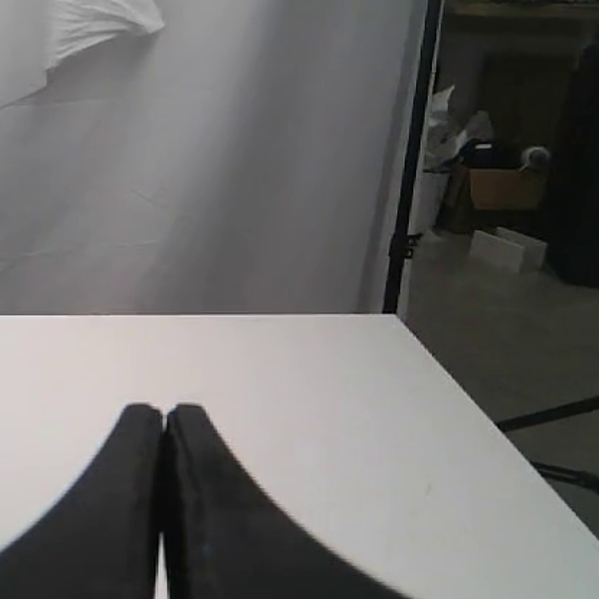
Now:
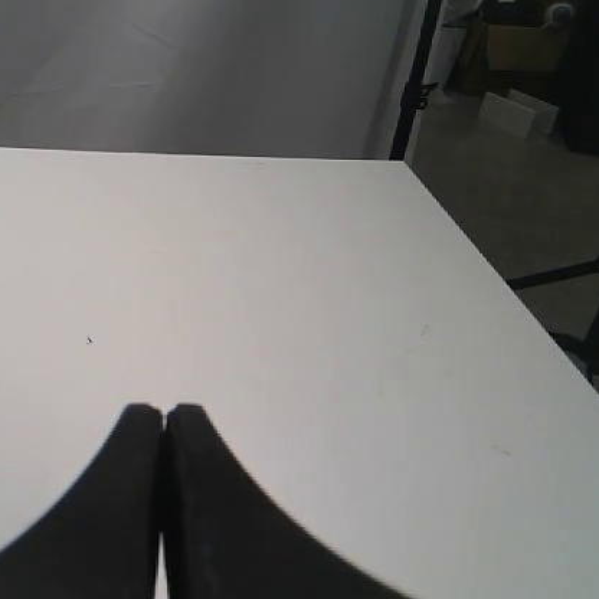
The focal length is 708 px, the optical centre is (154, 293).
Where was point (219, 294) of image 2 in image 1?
hidden
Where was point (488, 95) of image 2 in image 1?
[477, 233]
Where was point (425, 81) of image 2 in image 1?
[410, 231]
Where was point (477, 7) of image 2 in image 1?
[456, 154]
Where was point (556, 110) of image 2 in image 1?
[544, 245]
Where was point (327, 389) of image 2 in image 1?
hidden
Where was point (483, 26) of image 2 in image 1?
[464, 170]
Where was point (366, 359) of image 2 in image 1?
[370, 522]
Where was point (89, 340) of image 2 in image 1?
hidden
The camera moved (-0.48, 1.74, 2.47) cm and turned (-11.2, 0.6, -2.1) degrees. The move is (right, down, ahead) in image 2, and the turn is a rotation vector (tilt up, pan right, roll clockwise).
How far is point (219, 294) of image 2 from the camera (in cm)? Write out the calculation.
Match in image 1: hidden, so can't triangulate
Estimated depth ~ 48.3 cm
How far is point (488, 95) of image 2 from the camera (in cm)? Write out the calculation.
Match in image 1: (477, 233)
Lens distortion: small
With the camera's turn undone = (477, 233) rotated by (11.2, -0.6, 2.1) degrees = (484, 102)
Parallax in y = 102 - 95 = 7 px, too small to triangulate
Estimated depth ~ 304.6 cm
